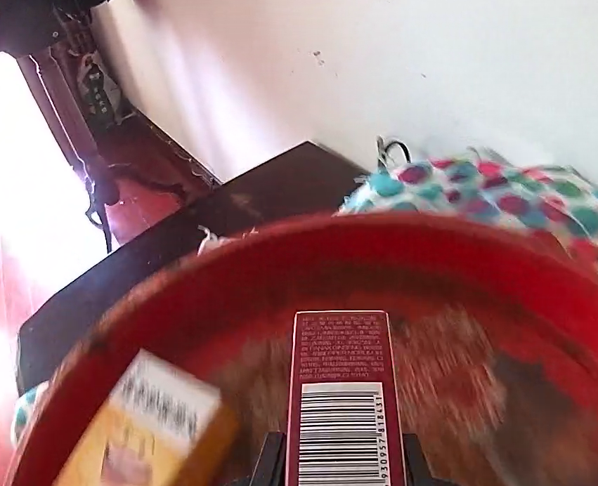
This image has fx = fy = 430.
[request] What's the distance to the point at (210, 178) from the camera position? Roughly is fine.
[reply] 129 cm
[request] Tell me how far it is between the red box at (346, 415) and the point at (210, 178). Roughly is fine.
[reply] 124 cm
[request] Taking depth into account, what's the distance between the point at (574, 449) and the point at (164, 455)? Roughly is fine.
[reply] 18 cm
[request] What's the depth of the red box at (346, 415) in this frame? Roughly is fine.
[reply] 10 cm
